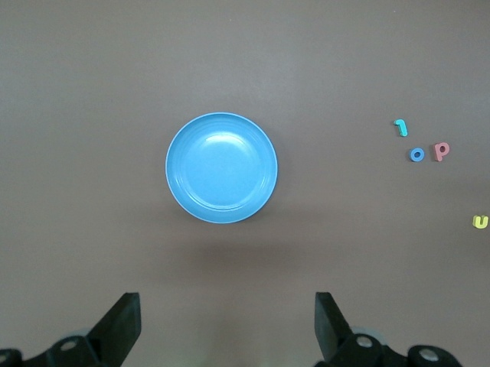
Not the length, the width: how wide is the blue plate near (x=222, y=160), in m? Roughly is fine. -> 0.20
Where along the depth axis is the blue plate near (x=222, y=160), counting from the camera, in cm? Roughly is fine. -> 54
